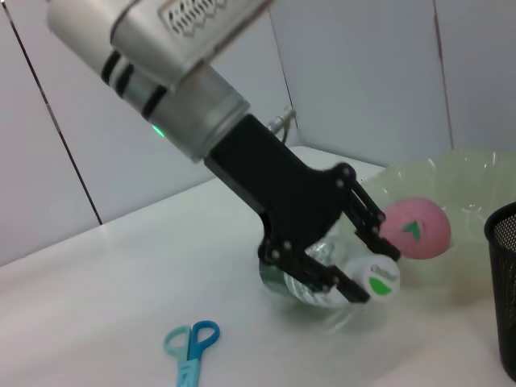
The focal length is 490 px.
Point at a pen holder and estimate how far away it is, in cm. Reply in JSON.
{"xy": [501, 226], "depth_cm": 32.7}
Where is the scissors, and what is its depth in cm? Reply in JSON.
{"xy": [189, 355], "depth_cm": 44.0}
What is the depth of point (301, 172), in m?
0.329
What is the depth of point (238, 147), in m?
0.319
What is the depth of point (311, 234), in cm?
33.3
